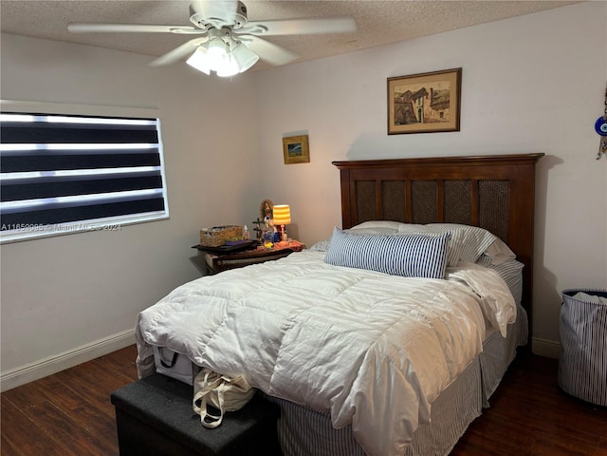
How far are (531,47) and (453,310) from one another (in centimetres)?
195

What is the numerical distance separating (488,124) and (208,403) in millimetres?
2626

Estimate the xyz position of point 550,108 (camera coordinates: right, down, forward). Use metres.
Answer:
(1.63, -0.78, 2.97)

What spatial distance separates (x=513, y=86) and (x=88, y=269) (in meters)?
3.38

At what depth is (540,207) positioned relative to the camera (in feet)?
10.1

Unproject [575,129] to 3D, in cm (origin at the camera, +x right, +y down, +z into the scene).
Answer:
(175, -63, 290)

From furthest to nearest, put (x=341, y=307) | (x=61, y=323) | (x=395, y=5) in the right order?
(x=61, y=323) > (x=395, y=5) > (x=341, y=307)

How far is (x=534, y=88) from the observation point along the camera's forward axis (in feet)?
9.90

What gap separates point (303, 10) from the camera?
2738 mm

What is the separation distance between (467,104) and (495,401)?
6.68ft

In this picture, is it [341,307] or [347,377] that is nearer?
[347,377]

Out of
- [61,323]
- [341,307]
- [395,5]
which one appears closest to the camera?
[341,307]

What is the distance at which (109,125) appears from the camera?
11.6 ft

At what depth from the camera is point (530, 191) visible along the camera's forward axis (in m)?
3.01

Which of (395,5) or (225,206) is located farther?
(225,206)

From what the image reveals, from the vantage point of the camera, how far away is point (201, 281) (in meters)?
2.72

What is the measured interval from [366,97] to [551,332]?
7.50ft

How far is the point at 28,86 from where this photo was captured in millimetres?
3090

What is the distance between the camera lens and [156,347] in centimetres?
240

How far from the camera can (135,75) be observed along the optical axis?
3.65m

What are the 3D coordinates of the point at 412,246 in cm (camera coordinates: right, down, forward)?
(66, 11, 273)

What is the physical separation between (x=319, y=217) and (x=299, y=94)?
1173 mm

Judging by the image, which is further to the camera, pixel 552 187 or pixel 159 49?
pixel 159 49
